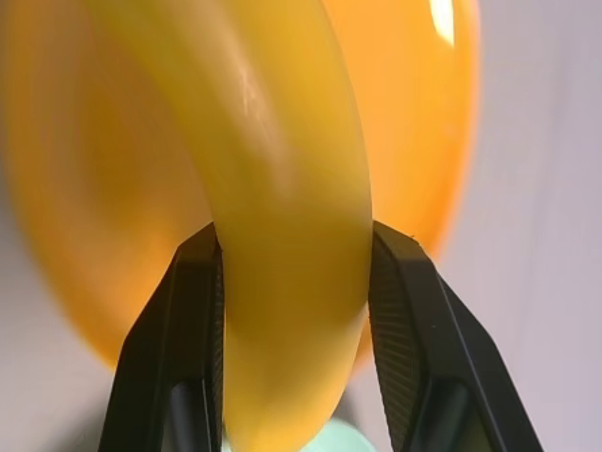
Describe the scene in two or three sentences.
A black two-fingered gripper holds a shiny yellow banana. Behind it is a blurry orange dish on a pale surface, and part of a mint-green object shows at the bottom edge.
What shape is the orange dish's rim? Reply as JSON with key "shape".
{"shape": "round"}
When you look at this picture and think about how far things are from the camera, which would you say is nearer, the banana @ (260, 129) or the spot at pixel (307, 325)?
banana @ (260, 129)
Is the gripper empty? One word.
No
